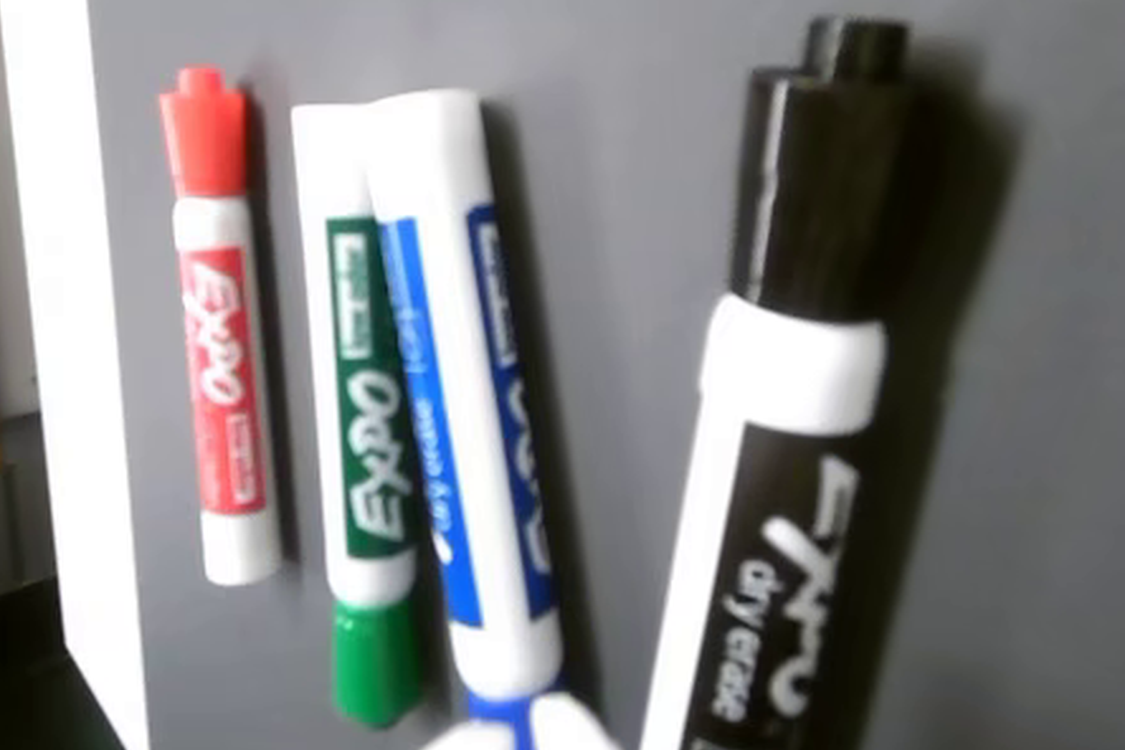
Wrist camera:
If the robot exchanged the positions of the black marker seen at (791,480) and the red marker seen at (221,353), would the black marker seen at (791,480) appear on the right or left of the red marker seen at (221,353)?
Left.
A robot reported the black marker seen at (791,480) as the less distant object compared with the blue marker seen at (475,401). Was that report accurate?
Yes.
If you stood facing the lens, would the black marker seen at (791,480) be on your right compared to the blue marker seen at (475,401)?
No.
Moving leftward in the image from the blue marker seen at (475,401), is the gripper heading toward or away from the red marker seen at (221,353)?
Toward.
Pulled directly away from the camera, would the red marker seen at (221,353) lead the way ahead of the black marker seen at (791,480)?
Yes.
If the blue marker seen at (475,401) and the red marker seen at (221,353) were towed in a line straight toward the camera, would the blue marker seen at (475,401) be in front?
Yes.
